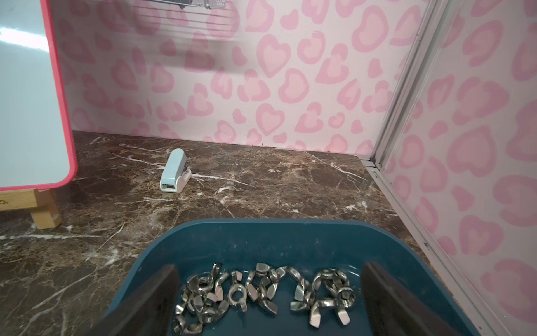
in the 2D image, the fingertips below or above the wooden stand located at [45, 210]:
below
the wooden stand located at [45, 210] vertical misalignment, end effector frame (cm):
6 down
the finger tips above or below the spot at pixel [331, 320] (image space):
above
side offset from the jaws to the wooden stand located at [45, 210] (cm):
28 left
